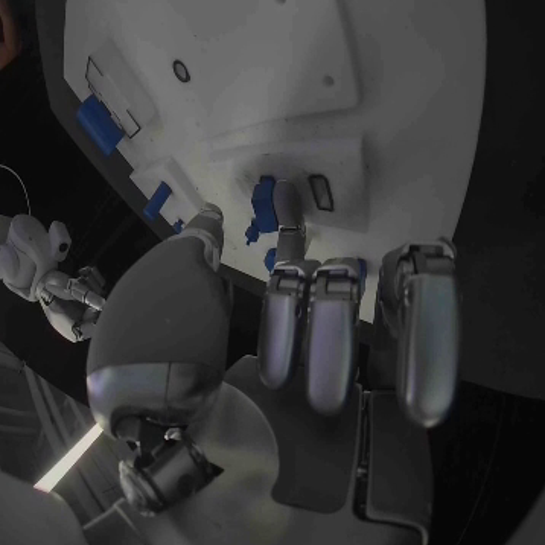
- Range to the task board at <236, 11>?
- About 5.3 centimetres.
- What's the depth to the spot at <277, 15>?
- About 5.1 centimetres.
- need distance the task board at <236, 11> to the spot at <323, 82>
- About 4.3 centimetres.
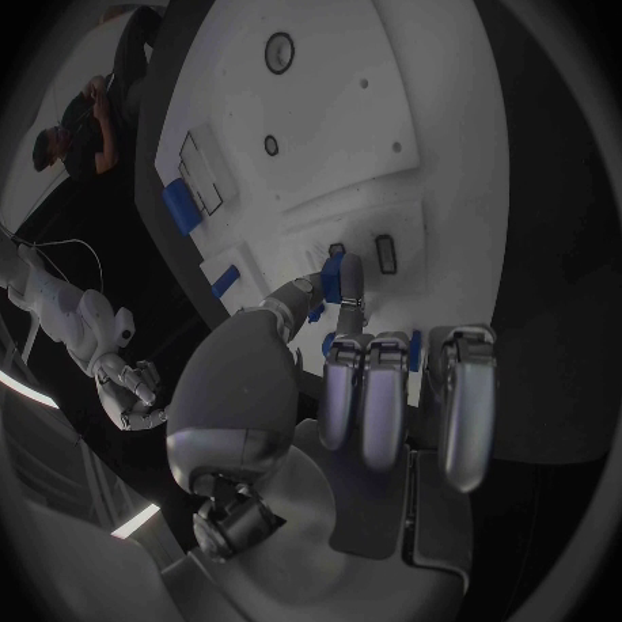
- Range to the board at <393, 140>?
- About 7.4 centimetres.
- What's the depth to the spot at <253, 135>?
- About 11.1 centimetres.
- need distance the spot at <330, 175> to the board at <393, 140>
- About 4.2 centimetres.
